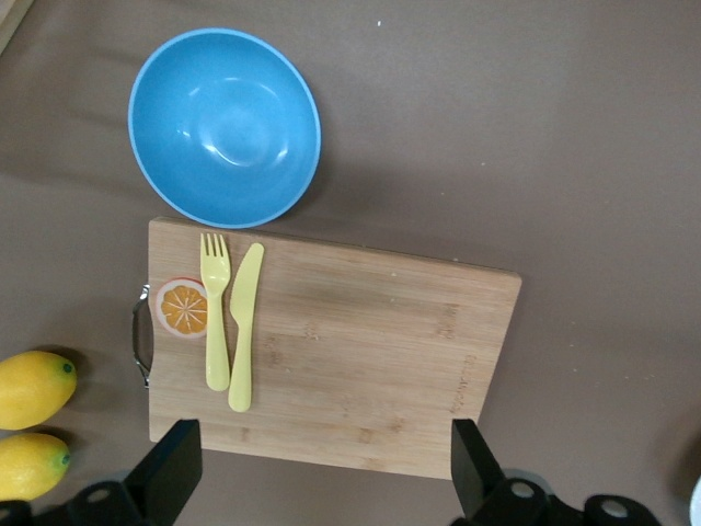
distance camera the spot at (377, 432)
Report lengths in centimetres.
43.2cm

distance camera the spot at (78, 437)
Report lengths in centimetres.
44.8cm

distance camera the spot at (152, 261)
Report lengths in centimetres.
37.0cm

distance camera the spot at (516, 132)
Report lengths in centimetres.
35.0cm

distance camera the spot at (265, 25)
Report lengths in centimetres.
32.3cm

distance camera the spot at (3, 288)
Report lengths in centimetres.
39.2cm

